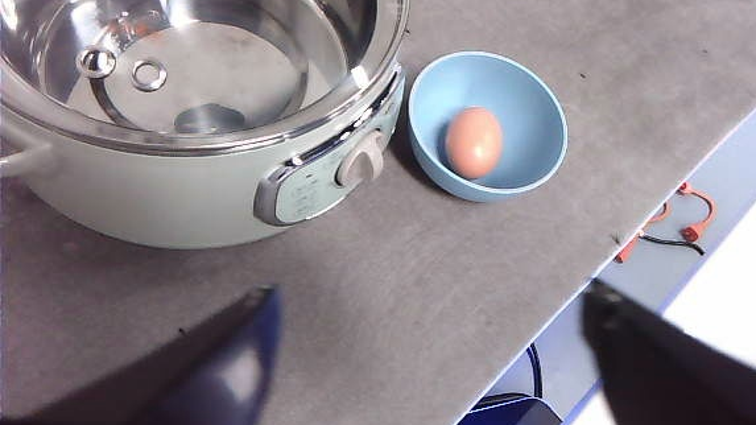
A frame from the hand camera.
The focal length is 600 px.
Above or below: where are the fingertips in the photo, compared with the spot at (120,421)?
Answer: In the photo, the fingertips are above the spot at (120,421).
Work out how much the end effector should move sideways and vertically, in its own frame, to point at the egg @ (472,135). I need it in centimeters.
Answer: Go 3.0 cm right and 5.3 cm down.
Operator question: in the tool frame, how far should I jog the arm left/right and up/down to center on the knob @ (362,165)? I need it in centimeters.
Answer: Shift 4.0 cm left and 4.0 cm down.
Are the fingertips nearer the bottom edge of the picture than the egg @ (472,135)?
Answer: Yes.
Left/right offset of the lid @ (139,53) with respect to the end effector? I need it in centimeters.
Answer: Best guess: 19.6 cm left.
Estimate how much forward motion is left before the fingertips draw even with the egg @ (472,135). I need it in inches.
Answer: 12.3 in forward.
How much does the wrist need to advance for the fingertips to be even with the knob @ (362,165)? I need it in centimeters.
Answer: 20.6 cm from the fingertips.
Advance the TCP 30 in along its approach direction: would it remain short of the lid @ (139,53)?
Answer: No
